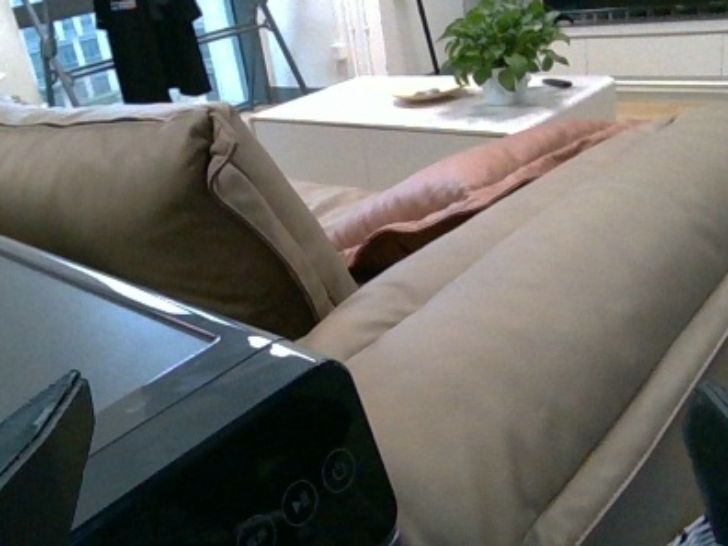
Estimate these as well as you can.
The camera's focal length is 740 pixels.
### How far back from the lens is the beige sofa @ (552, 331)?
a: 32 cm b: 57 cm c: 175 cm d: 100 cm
b

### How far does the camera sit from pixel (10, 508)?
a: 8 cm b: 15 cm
a

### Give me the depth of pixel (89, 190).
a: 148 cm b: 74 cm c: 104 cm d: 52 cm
b

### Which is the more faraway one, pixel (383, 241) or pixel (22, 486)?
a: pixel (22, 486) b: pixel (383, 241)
b

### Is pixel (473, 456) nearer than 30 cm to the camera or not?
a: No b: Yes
a

